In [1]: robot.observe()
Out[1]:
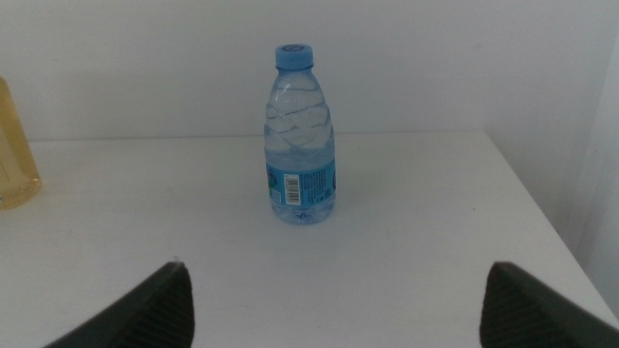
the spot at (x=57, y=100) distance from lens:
65 cm
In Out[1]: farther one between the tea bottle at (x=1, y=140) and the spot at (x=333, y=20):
the spot at (x=333, y=20)
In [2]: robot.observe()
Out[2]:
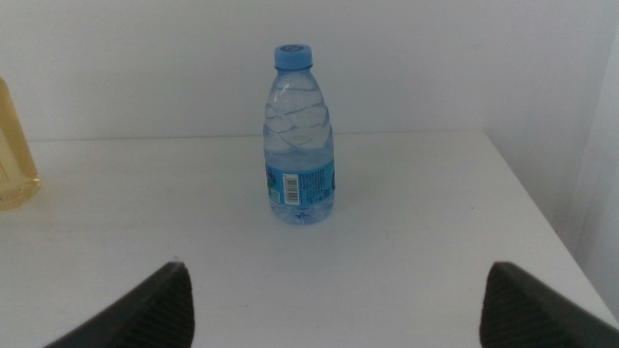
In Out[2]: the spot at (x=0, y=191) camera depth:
50 cm
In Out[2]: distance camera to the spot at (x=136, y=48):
61 cm
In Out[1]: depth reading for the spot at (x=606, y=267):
62 cm
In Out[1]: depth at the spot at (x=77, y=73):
63 cm
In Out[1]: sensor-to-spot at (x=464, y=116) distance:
65 cm
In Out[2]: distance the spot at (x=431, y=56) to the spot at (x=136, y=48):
38 cm
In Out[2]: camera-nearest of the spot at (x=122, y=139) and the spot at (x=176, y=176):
the spot at (x=176, y=176)
